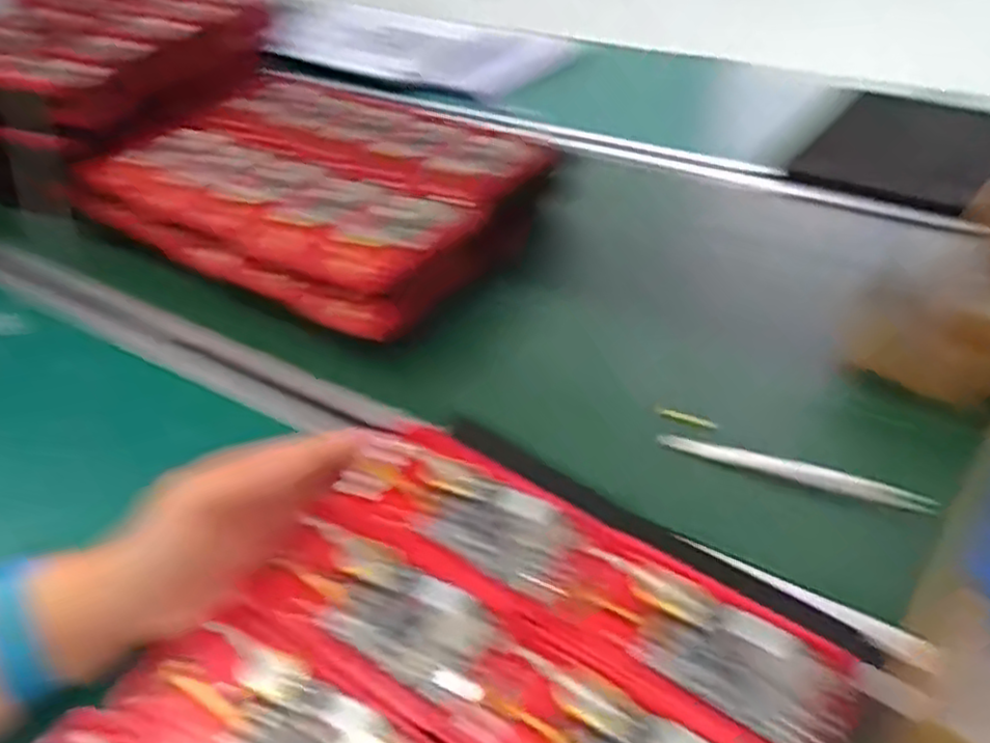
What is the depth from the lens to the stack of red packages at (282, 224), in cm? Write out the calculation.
Edges: (76, 165), (483, 273)
Real size across the line of sight ~ 36.6 cm
Size in the image = sqrt((483 - 76)**2 + (273 - 165)**2) = 421 px
Focal length ~ 750 px
Depth = focal length * real size / size in the image = 750 * 36.6 / 421 = 65.2 cm
